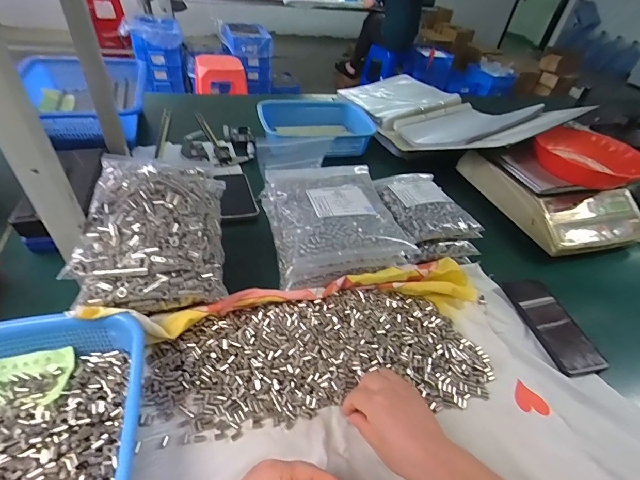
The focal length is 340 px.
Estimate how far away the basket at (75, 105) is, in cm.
79.8
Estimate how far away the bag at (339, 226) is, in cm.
57.1
